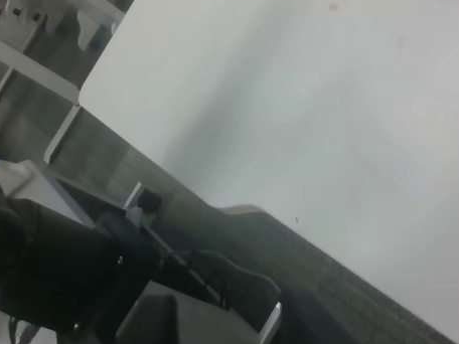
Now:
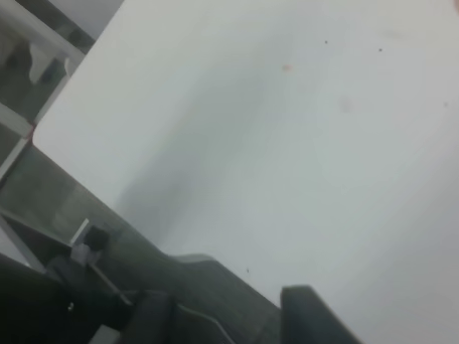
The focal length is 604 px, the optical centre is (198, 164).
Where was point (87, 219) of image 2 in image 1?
[139, 183]
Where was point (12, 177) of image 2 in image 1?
[66, 144]
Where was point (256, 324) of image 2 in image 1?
[311, 282]
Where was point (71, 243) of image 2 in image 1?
[126, 206]
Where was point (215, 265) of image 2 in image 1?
[264, 216]
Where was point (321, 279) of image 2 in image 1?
[374, 225]
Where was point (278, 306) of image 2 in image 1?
[329, 254]
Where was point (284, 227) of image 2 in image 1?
[334, 174]
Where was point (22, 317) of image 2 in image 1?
[72, 270]
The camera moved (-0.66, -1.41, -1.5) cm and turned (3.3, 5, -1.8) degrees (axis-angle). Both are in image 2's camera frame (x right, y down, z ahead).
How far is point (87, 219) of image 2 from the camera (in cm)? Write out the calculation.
Match in image 1: (139, 183)
Lens distortion: small
Corrected for the turn = (139, 183) rotated by (-3.3, -5, 1.8) degrees = (84, 216)
Shift in x = 84 - 87 = -3 px, too small to triangulate
Estimated depth ~ 198.1 cm
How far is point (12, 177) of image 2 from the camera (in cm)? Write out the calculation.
Match in image 1: (66, 144)
Lens distortion: small
Corrected for the turn = (66, 144) rotated by (-3.3, -5, 1.8) degrees = (10, 174)
Shift in y = 174 - 177 = -3 px, too small to triangulate
Estimated depth ~ 258.8 cm
